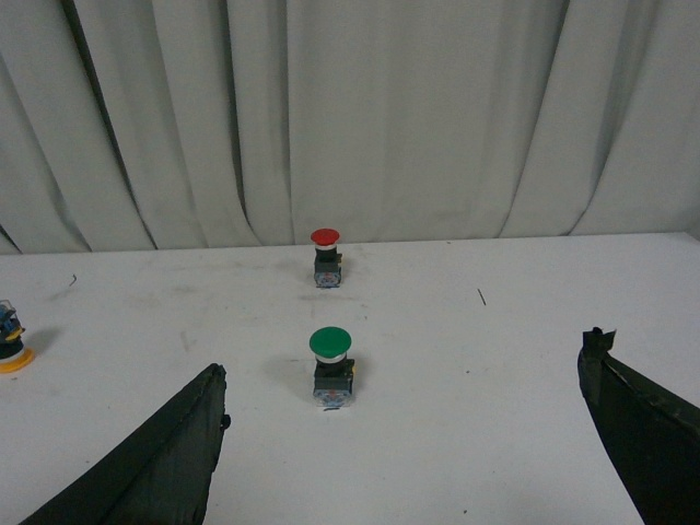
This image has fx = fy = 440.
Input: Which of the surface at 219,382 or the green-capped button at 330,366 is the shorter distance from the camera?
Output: The surface at 219,382 is closest.
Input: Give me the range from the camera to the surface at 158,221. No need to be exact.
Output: It's about 680 millimeters away.
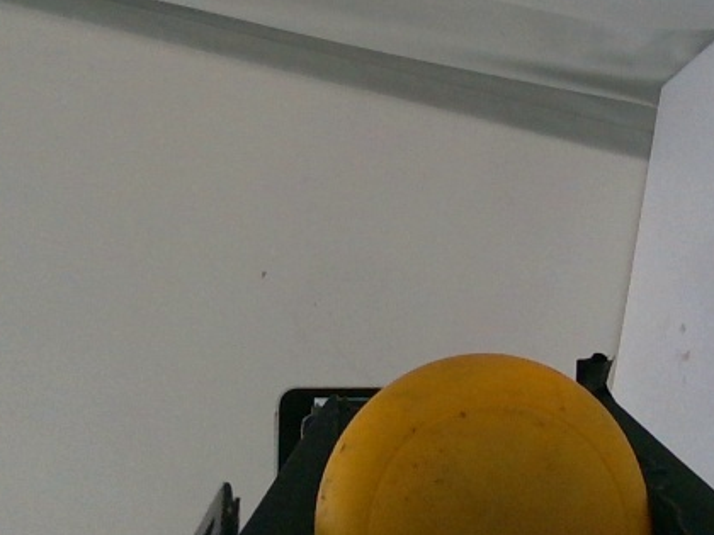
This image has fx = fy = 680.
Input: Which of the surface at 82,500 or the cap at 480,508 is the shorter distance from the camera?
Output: The cap at 480,508 is closest.
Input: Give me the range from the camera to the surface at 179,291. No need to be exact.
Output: It's about 800 millimeters away.
